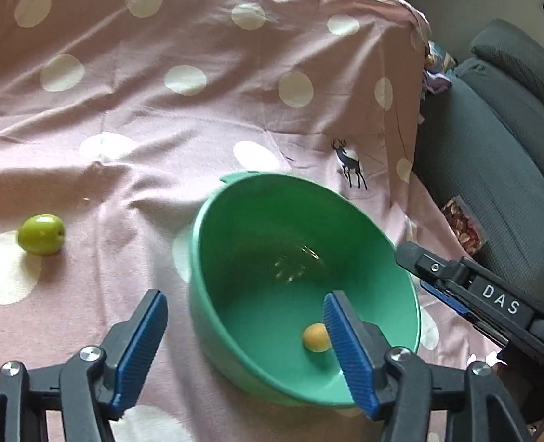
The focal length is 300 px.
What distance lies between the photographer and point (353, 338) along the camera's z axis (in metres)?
0.09

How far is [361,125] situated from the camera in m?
0.53

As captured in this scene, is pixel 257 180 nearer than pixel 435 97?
Yes

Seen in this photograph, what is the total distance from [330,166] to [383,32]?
32.5cm

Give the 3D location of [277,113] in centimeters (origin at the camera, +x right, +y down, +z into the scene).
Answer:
(1.1, -18.7, 49.1)

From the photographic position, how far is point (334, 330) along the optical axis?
4.20 inches

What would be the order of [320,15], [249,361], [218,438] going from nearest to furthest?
1. [249,361]
2. [218,438]
3. [320,15]

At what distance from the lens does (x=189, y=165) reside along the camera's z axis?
1.113 ft

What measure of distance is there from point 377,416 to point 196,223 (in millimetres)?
157

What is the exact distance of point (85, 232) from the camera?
0.22m

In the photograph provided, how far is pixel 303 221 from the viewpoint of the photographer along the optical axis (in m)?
0.30

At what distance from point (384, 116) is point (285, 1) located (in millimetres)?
314

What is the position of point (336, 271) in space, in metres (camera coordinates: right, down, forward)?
(0.069, 0.053, 0.309)

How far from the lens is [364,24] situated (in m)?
0.50

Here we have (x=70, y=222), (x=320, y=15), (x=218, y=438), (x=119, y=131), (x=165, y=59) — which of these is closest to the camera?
(x=218, y=438)

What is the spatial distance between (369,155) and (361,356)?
52.0cm

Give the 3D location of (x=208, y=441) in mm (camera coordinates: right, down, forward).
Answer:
(-39, 146, 153)

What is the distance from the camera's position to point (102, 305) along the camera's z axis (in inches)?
7.21

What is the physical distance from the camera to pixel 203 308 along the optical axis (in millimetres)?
156

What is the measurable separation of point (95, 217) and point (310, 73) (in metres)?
0.45

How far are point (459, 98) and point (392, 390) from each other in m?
0.86

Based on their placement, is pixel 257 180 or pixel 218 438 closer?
pixel 218 438
